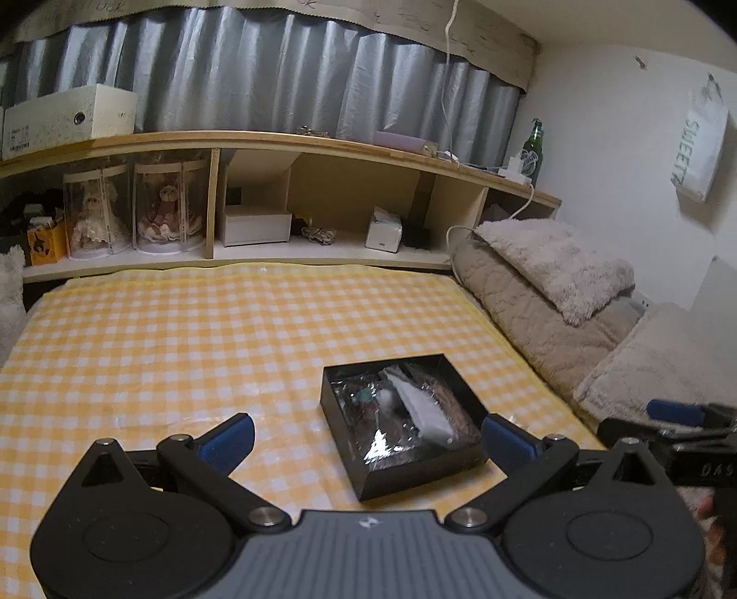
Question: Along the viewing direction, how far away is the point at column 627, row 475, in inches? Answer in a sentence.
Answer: The depth of the point at column 627, row 475 is 2.9 inches.

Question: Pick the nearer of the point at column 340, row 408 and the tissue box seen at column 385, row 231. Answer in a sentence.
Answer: When the point at column 340, row 408 and the tissue box seen at column 385, row 231 are compared by distance to the camera, the closer is the point at column 340, row 408.

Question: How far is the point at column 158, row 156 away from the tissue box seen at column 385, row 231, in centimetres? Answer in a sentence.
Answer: The straight-line distance between the point at column 158, row 156 and the tissue box seen at column 385, row 231 is 61.2 centimetres.

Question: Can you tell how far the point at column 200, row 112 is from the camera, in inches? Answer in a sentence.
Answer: Measured from the camera, the point at column 200, row 112 is 28.2 inches away.

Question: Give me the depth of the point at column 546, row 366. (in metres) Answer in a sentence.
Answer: The distance between the lens and the point at column 546, row 366 is 0.639 metres.

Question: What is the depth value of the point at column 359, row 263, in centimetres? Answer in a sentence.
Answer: The camera is separated from the point at column 359, row 263 by 86.9 centimetres.

